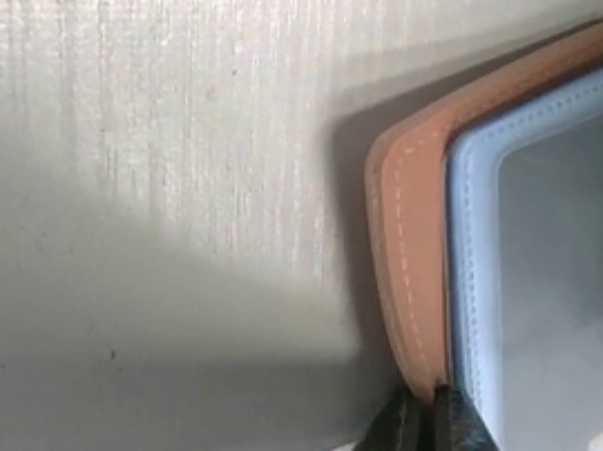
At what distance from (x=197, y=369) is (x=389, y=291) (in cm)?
3.0

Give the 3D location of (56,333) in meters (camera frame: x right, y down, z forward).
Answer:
(-0.028, 0.013, 0.108)

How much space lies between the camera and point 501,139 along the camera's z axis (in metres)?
0.129

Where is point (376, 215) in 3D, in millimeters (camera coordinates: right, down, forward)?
(11, -1, 126)

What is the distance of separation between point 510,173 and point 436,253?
17mm

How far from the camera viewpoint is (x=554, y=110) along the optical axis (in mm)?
134

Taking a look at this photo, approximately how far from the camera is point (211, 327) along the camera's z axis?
120 mm

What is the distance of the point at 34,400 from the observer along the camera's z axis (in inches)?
4.29

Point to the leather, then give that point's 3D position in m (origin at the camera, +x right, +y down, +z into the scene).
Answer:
[416, 269], at (0.017, 0.007, 0.129)

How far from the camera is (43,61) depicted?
98mm

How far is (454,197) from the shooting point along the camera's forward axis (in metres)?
0.128

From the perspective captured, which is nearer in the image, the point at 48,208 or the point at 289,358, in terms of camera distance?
the point at 48,208

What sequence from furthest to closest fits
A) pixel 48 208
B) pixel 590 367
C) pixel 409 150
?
pixel 590 367 → pixel 409 150 → pixel 48 208

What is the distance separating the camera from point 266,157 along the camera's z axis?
0.384 ft

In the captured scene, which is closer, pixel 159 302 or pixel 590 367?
pixel 159 302

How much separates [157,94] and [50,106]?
12 millimetres

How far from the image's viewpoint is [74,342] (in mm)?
110

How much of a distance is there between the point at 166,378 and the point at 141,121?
0.035 metres
